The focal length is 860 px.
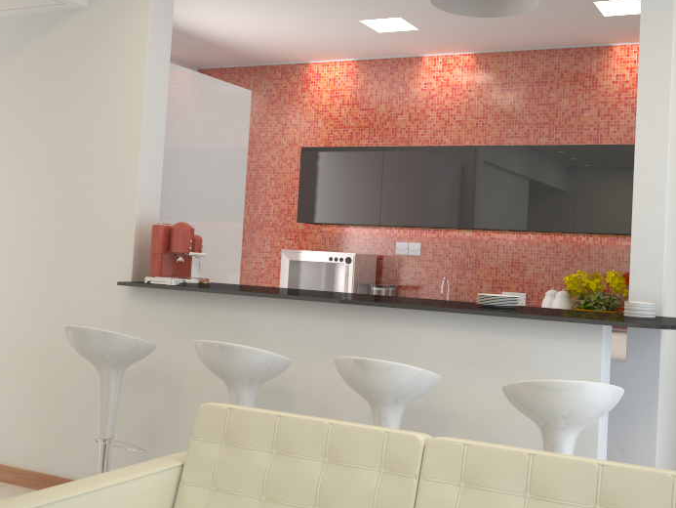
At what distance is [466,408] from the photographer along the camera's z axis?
12.6 ft

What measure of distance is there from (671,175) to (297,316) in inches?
77.4

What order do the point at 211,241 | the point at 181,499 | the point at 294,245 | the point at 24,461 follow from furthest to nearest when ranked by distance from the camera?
1. the point at 294,245
2. the point at 211,241
3. the point at 24,461
4. the point at 181,499

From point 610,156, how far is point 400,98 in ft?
6.63

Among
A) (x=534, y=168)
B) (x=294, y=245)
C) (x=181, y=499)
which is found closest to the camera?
(x=181, y=499)

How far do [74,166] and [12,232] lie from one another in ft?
1.99

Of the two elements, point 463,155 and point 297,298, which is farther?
point 463,155

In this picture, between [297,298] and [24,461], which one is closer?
[297,298]

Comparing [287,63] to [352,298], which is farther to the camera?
[287,63]

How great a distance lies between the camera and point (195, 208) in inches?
217

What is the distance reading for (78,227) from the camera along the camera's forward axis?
5.00 m

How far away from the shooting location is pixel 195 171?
549cm

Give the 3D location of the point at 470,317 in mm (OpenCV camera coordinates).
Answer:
(592, 280, 3835)

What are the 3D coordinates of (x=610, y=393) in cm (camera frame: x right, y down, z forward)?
(99, 50, 310)

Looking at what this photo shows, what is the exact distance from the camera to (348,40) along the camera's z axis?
7073 mm

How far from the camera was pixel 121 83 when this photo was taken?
488 cm

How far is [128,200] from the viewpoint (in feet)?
15.8

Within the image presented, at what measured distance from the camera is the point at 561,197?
6.41 metres

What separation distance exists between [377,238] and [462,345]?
3.75 m

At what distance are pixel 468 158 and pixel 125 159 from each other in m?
2.95

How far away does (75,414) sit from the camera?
16.2 feet

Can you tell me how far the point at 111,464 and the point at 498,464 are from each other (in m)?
3.07

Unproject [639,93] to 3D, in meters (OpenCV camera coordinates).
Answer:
(1.47, -0.78, 4.11)
